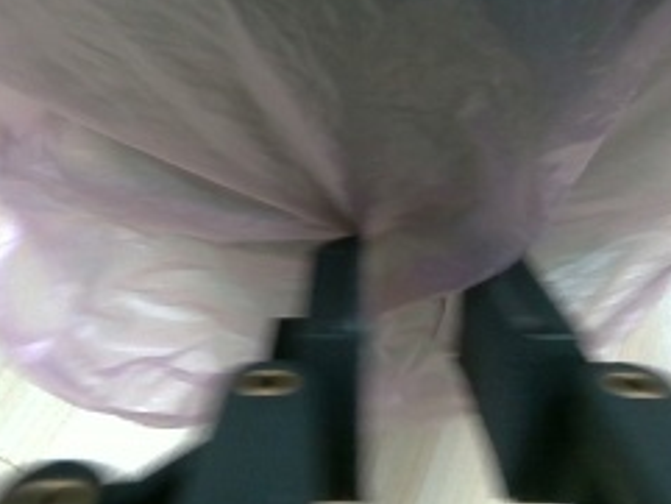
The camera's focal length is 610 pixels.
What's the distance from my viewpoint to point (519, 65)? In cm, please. 8.2 cm
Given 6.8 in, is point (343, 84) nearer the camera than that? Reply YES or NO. YES
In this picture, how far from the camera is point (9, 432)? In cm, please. 23.1 cm
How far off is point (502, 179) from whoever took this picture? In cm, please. 9.3 cm
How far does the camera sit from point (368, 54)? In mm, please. 83 mm
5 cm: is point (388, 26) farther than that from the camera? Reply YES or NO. YES
